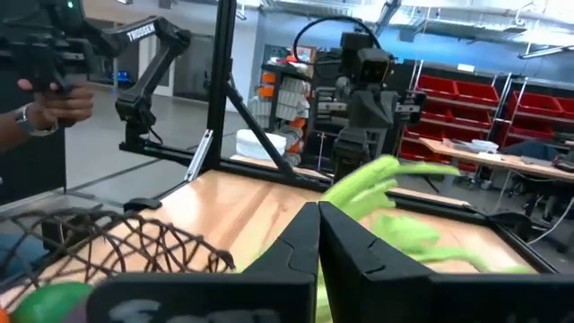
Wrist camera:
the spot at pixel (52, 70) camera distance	43.4 cm
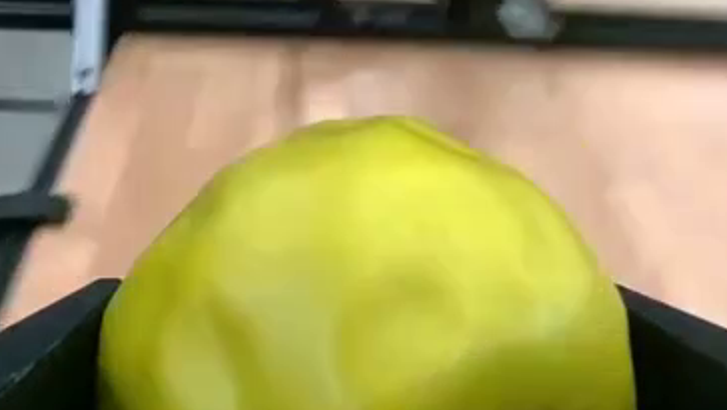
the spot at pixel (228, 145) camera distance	49.6 cm
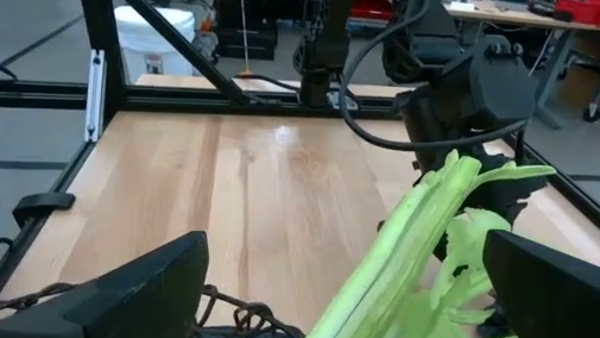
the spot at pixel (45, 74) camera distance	259.1 cm
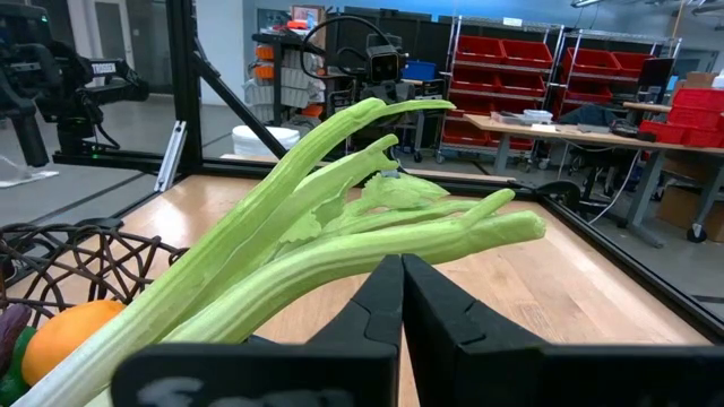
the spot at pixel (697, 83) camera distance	271.4 cm
